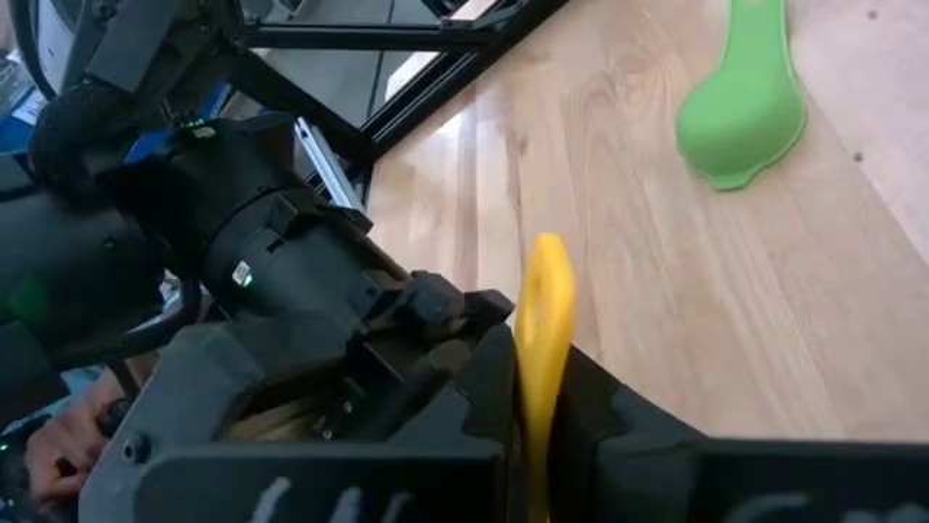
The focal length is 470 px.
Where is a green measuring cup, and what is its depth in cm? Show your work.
Position in the image: (743, 109)
Endpoints: (710, 76), (805, 120)
Size in pixels = √((805 − 710)² + (120 − 76)²) = 105 px
Physical size ≈ 5.0 cm
Distance = focal length × physical size ÷ size in pixels = 470 × 5.0 ÷ 105 = 22.4 cm
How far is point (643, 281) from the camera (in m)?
0.26
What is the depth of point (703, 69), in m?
0.29
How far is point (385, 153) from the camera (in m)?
0.61
